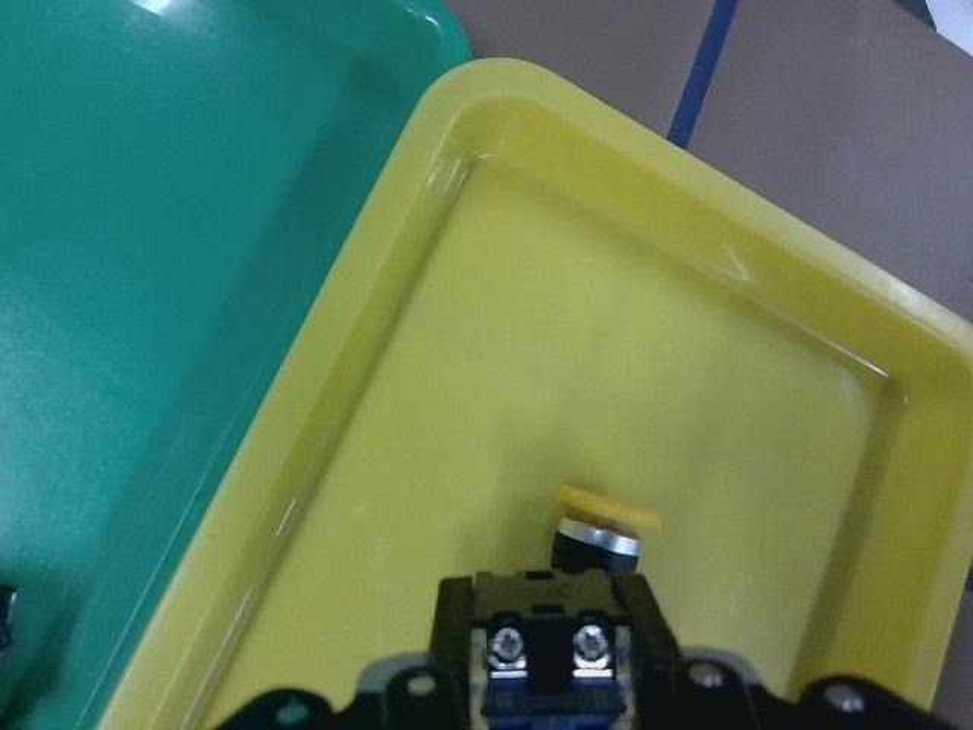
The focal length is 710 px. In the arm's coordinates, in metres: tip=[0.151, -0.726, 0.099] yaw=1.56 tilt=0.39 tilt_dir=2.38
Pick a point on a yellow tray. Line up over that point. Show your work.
Yellow tray: pixel (555, 304)
Going straight down, the gripper lands at: (455, 574)
Error right in the image ≈ 0.039 m
Error up in the image ≈ 0.097 m
Image right, in the arm's axes = (cos(yaw), sin(yaw)) = (cos(1.56), sin(1.56)) = (0.011, 1.000)
Image up, in the arm's axes = (-sin(yaw), cos(yaw)) = (-1.000, 0.011)
Move = error right × image right + error up × image up = 0.039 × (0.011, 1.000) + 0.097 × (-1.000, 0.011) = (-0.097, 0.040) m
Goal = tip + move = (0.151, -0.726) + (-0.097, 0.040) = (0.054, -0.686) m
Distance to move = √((-0.097)² + 0.040²) = 0.105 m
Lined up before the move (within 0.02 m)? 0.105 ≥ 0.02, so no
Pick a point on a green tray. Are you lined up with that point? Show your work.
Green tray: pixel (198, 145)
Going straight down, the gripper lands at: (455, 574)
Error right in the image ≈ -0.089 m
Error up in the image ≈ 0.148 m
Image right, in the arm's axes = (cos(yaw), sin(yaw)) = (cos(1.56), sin(1.56)) = (0.011, 1.000)
Image up, in the arm's axes = (-sin(yaw), cos(yaw)) = (-1.000, 0.011)
Move = error right × image right + error up × image up = -0.089 × (0.011, 1.000) + 0.148 × (-1.000, 0.011) = (-0.149, -0.087) m
Goal = tip + move = (0.151, -0.726) + (-0.149, -0.087) = (0.002, -0.813) m
Distance to move = √((-0.149)² + (-0.087)²) = 0.173 m
Lined up (within 0.02 m)? 0.173 ≥ 0.02, so no
